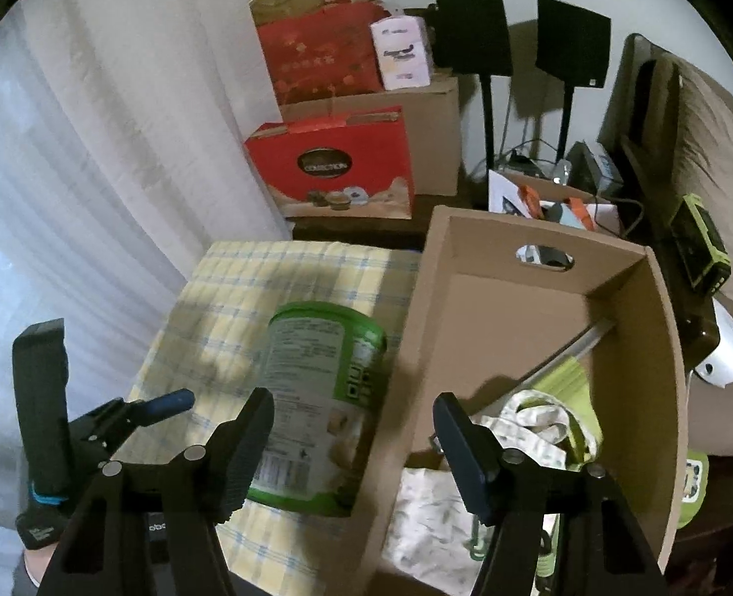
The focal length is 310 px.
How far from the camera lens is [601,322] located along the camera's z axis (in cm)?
25.8

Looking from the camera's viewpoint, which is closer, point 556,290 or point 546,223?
point 546,223

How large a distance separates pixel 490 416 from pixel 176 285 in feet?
1.771

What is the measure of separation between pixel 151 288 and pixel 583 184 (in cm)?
111.1

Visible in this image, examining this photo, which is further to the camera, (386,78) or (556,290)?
(386,78)

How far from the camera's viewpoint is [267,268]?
395 millimetres

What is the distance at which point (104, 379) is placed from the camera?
1.416ft

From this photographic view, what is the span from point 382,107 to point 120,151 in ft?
1.551

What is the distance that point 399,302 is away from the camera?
32.8 centimetres

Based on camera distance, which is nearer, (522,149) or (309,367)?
(309,367)

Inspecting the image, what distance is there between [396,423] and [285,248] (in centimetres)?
30.9

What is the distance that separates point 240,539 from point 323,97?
2.410 ft

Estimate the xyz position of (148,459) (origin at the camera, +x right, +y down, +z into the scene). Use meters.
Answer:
(-0.268, 0.196, 0.264)

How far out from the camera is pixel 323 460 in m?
0.165

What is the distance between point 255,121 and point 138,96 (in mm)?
331

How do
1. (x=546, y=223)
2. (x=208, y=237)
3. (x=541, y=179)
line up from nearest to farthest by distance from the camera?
1. (x=546, y=223)
2. (x=208, y=237)
3. (x=541, y=179)

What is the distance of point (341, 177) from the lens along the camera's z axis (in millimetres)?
599

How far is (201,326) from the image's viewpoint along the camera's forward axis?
364 mm

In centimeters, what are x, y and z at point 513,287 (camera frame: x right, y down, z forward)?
(16.2, -1.3, 30.9)

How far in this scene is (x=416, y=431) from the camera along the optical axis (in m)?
0.243

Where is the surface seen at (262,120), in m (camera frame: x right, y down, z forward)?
(-0.231, -0.411, 0.582)

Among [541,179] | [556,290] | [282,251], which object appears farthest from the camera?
[541,179]

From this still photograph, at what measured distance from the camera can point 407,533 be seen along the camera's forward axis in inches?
6.89
